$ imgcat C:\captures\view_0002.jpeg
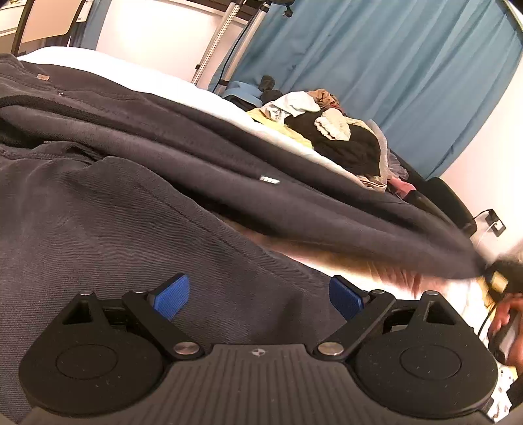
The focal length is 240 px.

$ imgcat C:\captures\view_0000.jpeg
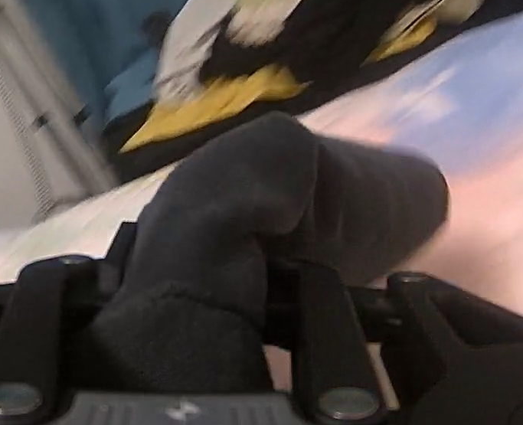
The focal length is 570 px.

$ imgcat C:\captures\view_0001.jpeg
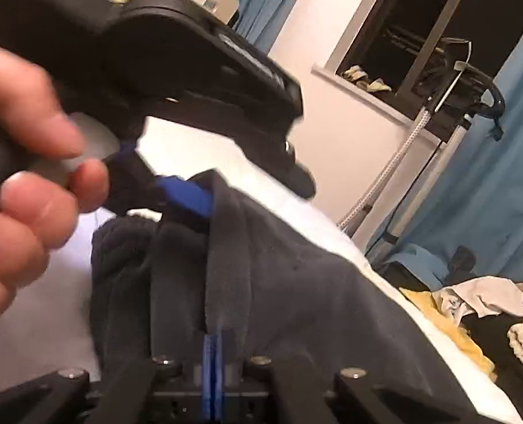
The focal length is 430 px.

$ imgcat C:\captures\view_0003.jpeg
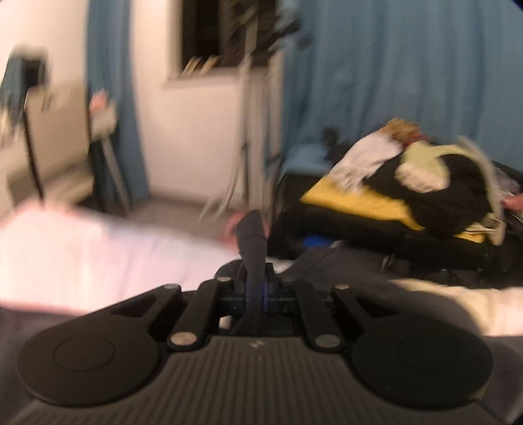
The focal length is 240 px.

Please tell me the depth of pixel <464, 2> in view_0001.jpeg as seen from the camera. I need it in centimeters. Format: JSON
{"result_cm": 148.7}
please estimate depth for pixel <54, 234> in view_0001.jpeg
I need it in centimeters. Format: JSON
{"result_cm": 13.2}
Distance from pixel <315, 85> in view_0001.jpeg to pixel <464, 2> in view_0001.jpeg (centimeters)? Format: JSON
{"result_cm": 76.5}
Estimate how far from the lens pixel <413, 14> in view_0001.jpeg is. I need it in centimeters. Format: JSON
{"result_cm": 165.1}
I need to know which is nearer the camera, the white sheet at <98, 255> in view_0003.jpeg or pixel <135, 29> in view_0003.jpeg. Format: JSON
{"result": "white sheet at <98, 255> in view_0003.jpeg"}
